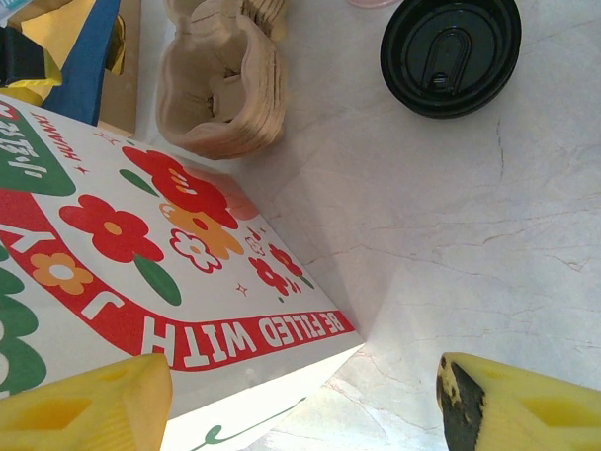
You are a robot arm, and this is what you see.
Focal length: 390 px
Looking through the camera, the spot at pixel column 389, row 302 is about 29.9 centimetres away.
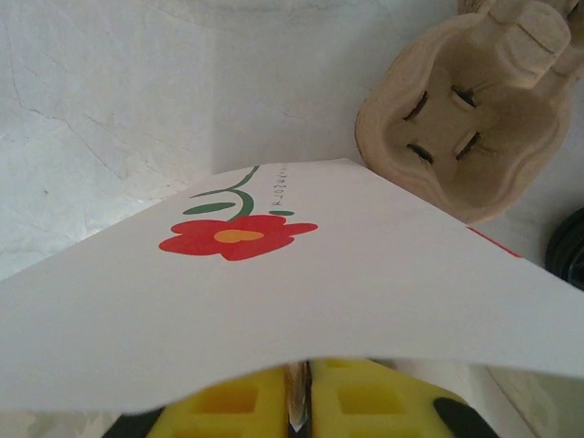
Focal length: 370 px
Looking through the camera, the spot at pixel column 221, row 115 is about 28.9 centimetres away.
